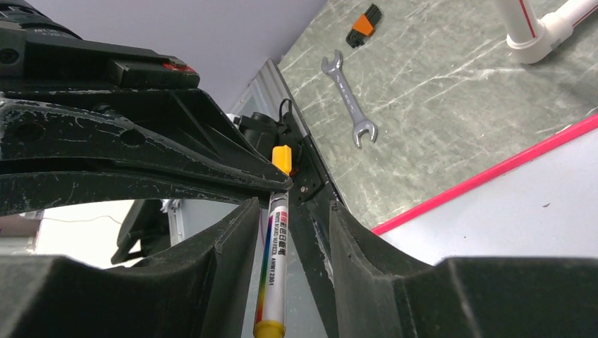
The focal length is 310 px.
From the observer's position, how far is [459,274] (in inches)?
1.29

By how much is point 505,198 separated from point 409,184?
0.756 feet

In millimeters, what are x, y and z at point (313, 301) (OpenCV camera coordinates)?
(14, 213, 485)

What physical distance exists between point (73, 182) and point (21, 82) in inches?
1.60

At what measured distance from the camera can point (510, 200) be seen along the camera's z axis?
191mm

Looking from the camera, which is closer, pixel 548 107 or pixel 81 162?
pixel 81 162

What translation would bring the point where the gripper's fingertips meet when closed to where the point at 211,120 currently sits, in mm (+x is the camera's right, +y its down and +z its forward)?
(-49, -46, 31)

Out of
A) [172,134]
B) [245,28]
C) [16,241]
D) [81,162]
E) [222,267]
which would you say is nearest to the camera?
[222,267]

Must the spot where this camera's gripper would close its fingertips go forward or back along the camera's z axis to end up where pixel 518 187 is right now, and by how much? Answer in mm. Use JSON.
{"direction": "forward", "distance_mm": 38}

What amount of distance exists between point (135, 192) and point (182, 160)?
0.089ft

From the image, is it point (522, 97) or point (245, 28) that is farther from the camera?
point (245, 28)

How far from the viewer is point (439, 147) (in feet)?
1.323

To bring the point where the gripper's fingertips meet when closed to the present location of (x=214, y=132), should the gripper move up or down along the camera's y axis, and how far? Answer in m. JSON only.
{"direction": "up", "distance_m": 0.039}

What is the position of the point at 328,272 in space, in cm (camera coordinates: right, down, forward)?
(3.8, 16.3, 47.5)

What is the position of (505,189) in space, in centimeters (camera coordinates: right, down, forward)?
(12.7, 1.4, 19.1)

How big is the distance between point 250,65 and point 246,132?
0.321 meters

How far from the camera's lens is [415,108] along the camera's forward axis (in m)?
0.442

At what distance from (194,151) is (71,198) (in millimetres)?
54

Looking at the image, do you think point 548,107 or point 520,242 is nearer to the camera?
point 520,242

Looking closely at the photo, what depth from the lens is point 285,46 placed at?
0.737 metres

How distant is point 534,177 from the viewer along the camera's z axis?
0.181 m

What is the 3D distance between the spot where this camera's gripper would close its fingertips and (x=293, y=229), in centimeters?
41.5

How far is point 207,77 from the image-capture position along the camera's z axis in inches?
28.73

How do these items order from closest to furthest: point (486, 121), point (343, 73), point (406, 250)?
point (406, 250) → point (486, 121) → point (343, 73)

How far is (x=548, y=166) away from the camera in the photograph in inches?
6.96

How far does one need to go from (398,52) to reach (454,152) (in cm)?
19.7

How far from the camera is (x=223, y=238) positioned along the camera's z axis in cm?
9.1
